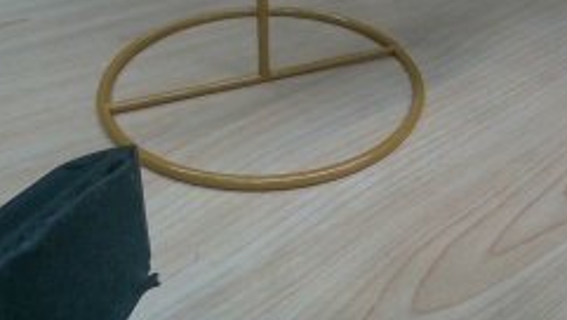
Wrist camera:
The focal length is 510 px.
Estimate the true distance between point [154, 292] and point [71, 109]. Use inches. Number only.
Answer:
4.6
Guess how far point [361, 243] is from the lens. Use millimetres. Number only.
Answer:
184
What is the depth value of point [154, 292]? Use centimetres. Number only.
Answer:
17.3
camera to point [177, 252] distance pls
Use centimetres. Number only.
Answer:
18.5
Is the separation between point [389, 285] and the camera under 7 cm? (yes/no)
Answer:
No
